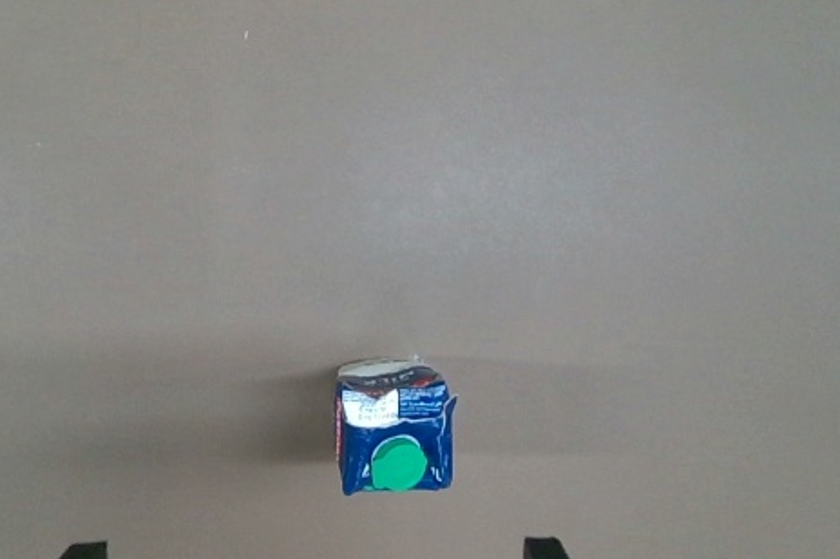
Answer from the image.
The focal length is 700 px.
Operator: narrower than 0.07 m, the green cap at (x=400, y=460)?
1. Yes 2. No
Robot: 1.
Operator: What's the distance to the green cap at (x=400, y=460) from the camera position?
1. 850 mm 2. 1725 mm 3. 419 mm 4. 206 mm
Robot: 3.
